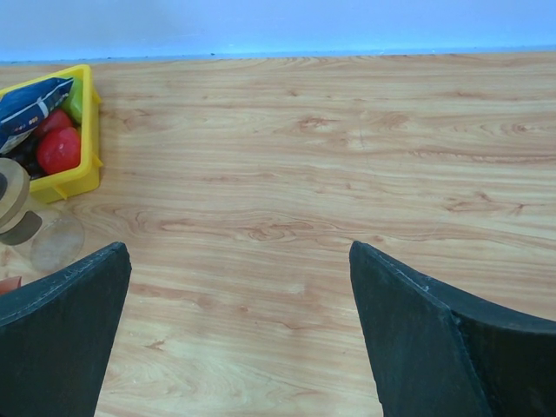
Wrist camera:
farther from camera: pixel (122, 182) or pixel (205, 385)? Pixel (122, 182)
Estimate depth: pixel (381, 122). Answer in centimeters. About 55.8 cm
distance from camera to pixel (194, 214)? Answer in centimeters. About 51.1 cm
Check which of pixel (513, 324) and pixel (193, 132) is farther from the camera. Pixel (193, 132)
